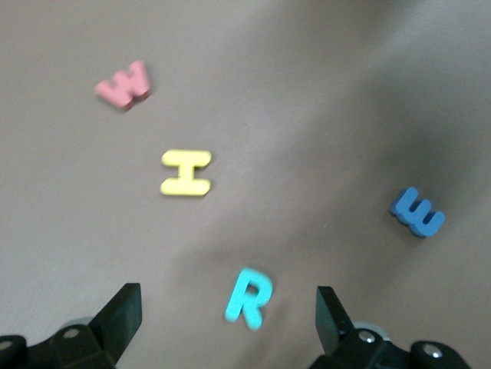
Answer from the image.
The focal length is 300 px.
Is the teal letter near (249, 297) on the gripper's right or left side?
right
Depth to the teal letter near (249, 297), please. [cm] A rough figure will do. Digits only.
20
